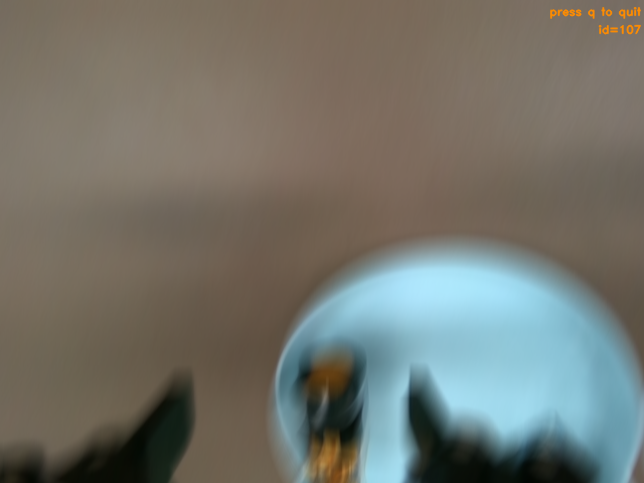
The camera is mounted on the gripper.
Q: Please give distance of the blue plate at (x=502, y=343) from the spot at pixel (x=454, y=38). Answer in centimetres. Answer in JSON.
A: {"answer_cm": 15.3}
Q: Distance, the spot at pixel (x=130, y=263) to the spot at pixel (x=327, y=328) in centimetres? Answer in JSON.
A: {"answer_cm": 12.7}
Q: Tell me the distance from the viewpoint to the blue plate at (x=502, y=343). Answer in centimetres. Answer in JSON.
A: {"answer_cm": 20.4}
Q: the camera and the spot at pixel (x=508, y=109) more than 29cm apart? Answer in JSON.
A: {"answer": false}
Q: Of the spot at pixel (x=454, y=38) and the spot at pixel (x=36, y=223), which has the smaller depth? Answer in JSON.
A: {"answer": "spot at pixel (x=454, y=38)"}
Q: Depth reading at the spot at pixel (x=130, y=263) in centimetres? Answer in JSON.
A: {"answer_cm": 23.6}
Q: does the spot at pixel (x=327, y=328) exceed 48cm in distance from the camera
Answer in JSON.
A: {"answer": false}
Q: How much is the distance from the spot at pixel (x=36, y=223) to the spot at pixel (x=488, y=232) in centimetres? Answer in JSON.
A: {"answer_cm": 26.7}
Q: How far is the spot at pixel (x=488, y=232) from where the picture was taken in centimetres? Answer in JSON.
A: {"answer_cm": 19.5}
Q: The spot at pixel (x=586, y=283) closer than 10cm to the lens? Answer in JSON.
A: {"answer": false}
